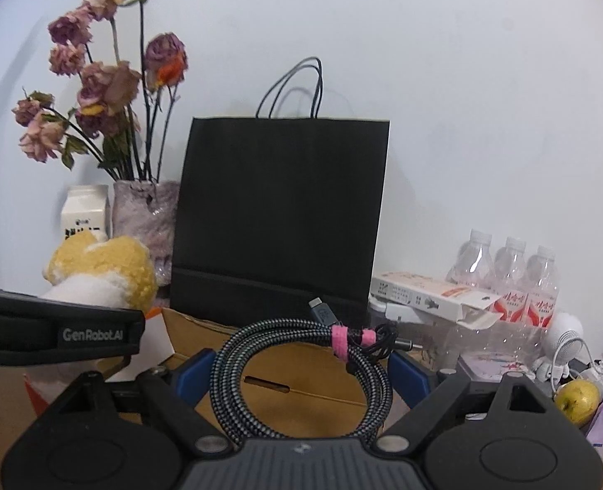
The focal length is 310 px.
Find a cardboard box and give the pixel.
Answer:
(311,413)

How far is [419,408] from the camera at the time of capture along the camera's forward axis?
0.216 feet

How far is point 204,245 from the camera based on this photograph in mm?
370

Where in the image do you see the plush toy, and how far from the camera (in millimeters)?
[104,264], 163 millimeters

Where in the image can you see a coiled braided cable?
[303,342]

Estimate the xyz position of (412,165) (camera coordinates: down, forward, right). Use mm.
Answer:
(-117, 415, 158)

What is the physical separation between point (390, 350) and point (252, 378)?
0.269 m

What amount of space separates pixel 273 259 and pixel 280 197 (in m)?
0.072

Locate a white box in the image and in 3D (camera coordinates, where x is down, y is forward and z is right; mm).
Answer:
(419, 293), at (50, 316, 129)

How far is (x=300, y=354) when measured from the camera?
334mm

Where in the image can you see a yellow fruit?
(577, 401)

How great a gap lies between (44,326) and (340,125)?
12.38 inches

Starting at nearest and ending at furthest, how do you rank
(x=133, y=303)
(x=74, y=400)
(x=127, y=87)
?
(x=74, y=400), (x=133, y=303), (x=127, y=87)

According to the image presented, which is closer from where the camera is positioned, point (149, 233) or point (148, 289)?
point (148, 289)

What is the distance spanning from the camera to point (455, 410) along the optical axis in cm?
6.8

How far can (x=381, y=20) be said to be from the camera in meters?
0.391

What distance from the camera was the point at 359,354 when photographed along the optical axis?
0.141 meters

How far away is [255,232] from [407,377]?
0.270 meters

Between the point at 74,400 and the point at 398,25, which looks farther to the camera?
the point at 398,25

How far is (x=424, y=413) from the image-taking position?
6.3 cm

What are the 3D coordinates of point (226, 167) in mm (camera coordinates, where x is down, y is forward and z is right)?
(-95, 356, -90)

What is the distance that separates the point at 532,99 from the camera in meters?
0.355
